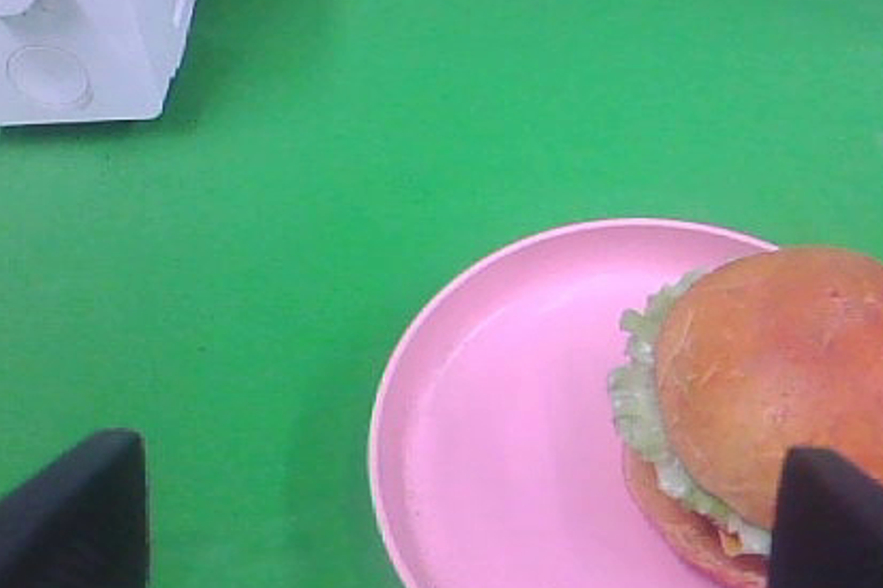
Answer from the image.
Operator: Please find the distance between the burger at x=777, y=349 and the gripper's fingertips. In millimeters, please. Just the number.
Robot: 219
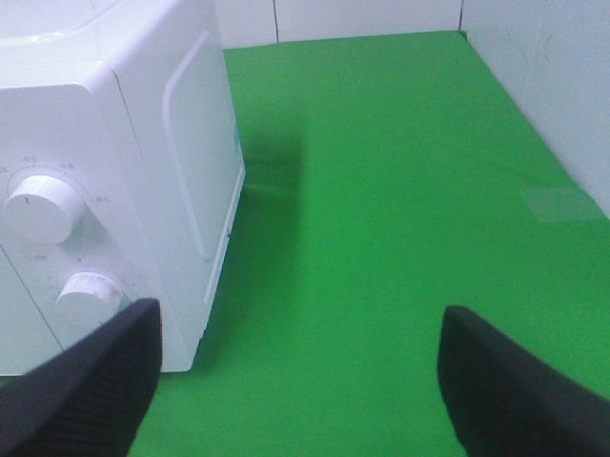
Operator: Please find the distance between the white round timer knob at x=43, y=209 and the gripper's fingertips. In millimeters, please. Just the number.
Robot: 202
